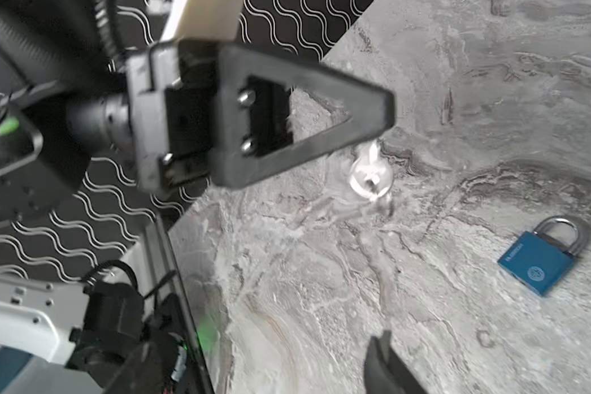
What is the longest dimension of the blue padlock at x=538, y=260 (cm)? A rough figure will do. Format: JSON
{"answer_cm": 6}

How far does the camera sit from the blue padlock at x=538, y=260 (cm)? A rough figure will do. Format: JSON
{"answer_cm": 29}

